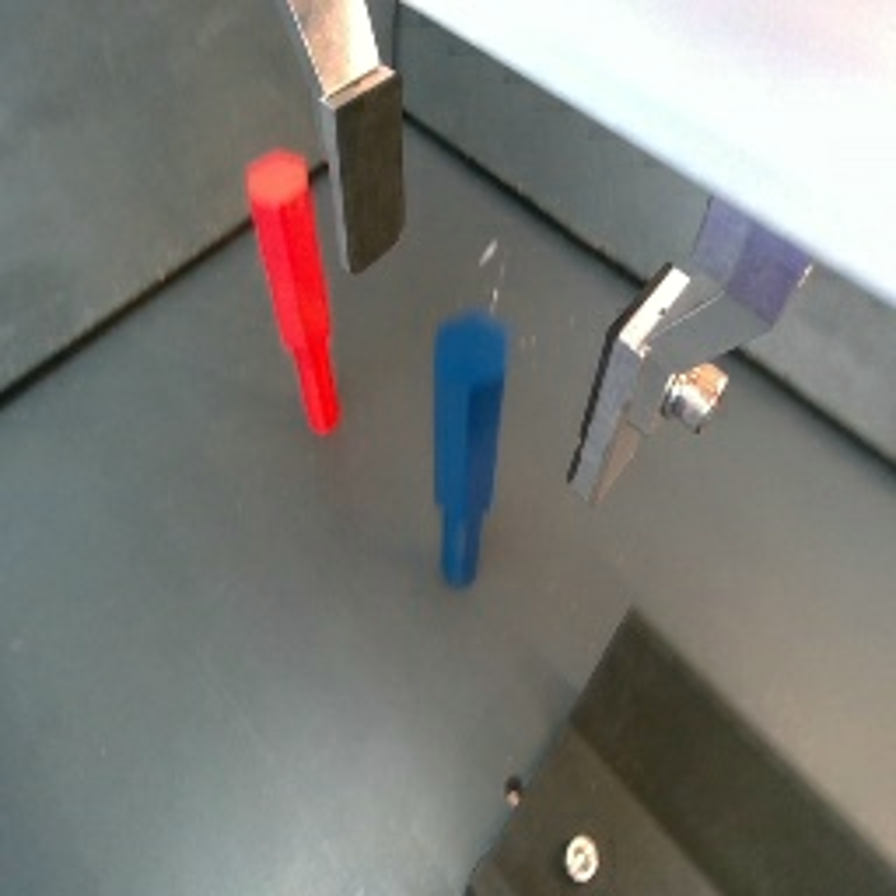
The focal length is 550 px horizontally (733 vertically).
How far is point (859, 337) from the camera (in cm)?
25.6
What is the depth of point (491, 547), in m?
0.239
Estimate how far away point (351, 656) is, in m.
0.217
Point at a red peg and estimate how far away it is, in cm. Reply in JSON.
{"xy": [281, 201], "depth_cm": 18.4}
